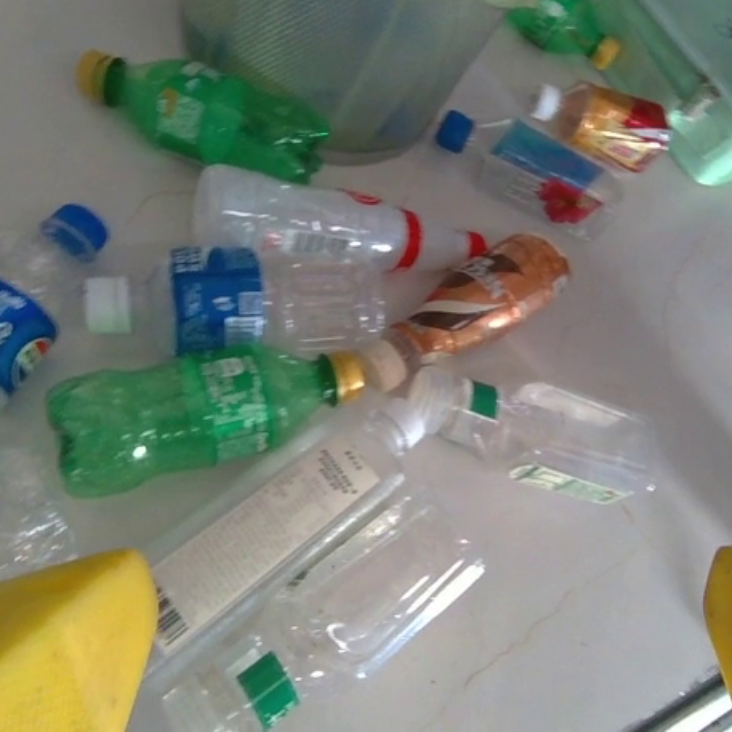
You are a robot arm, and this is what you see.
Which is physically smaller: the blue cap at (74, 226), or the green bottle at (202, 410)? The blue cap
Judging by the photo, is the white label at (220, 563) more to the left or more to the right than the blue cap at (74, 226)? Right
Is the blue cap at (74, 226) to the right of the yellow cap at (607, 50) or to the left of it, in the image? Left
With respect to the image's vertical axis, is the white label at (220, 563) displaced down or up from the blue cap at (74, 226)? Down
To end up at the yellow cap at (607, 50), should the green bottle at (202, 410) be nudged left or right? Right
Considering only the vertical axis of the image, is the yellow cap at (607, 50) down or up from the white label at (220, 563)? Up
